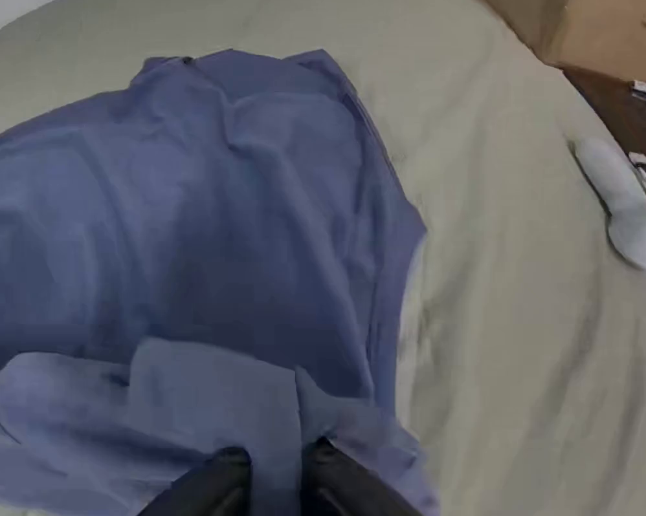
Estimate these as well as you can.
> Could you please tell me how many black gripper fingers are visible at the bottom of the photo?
Two black gripper fingers are visible.
> Which of the two, the point at <516, 189> or the point at <551, 343>, is further from the camera?
the point at <516, 189>
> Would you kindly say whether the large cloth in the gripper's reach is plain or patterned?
It looks plain, with folds and creases but no visible printed pattern.
> Tell me how far it is between the shirt at <124, 222> and the point at <83, 223>. Roughly is fine.
approximately 38 mm
> I want to know how far the shirt at <124, 222> is from the camera. Roughly is fine.
approximately 235 mm
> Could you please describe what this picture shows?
A black gripper is at the edge of a rumpled blue piece of fabric, which lies on a pale sheet-like surface with a whitish object and a brown box-like item off to the right.
